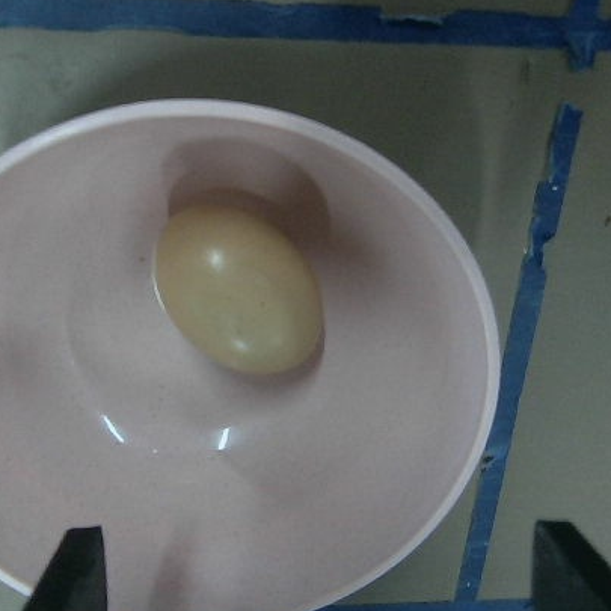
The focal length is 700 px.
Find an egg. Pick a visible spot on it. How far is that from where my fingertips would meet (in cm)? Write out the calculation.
Where the fingertips would meet: at (313, 543), depth ≈ 16.0 cm
Egg: at (236, 285), depth ≈ 19.4 cm
Forward = object depth - fingertip depth = 19.4 - 16.0 = 3.4 cm
Right of the fingertips ≈ -1.9 cm
Down from the fingertips ≈ -5.9 cm
Total distance = √(forward² + right² + down²) = √(3.4² + (-1.9)² + (-5.9)²) = 7.1 cm
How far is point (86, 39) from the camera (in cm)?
20.1
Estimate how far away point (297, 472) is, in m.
0.23
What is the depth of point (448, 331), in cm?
18.4
